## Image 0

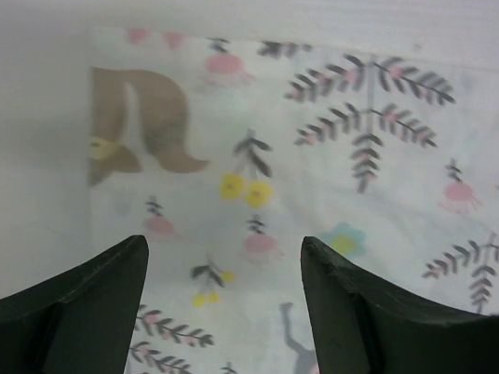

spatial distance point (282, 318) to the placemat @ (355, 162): 0.10 metres
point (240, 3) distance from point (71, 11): 0.08 metres
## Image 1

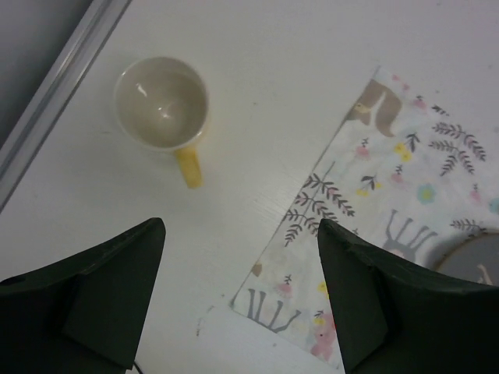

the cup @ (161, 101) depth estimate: 0.33 metres
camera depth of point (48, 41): 0.37 metres
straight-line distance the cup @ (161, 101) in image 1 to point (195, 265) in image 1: 0.19 metres
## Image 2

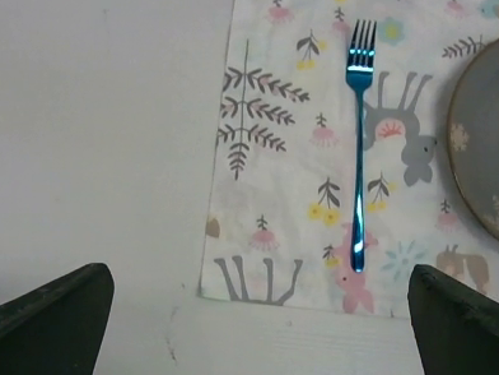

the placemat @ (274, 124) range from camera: 0.42 metres
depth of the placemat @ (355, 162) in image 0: 0.19 metres
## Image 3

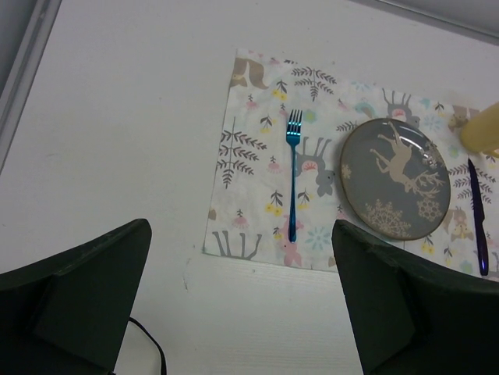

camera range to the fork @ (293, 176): 0.48 metres
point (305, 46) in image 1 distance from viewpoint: 0.36 metres
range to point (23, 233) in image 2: 0.39 metres
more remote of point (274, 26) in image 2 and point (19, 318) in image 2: point (274, 26) in image 2
